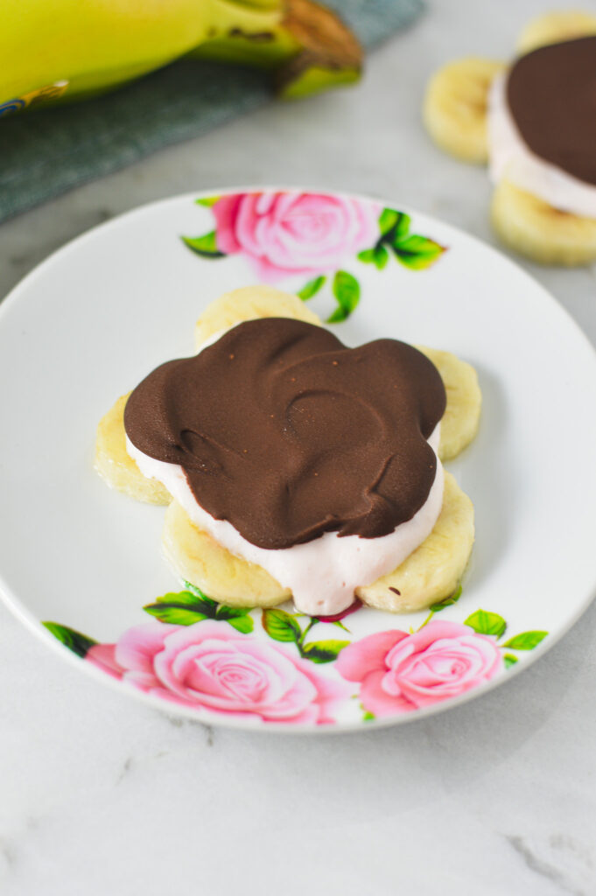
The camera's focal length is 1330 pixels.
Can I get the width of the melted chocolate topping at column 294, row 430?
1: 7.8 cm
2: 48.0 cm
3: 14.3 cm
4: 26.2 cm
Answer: 1: 7.8 cm
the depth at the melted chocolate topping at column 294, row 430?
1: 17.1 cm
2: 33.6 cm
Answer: 2: 33.6 cm
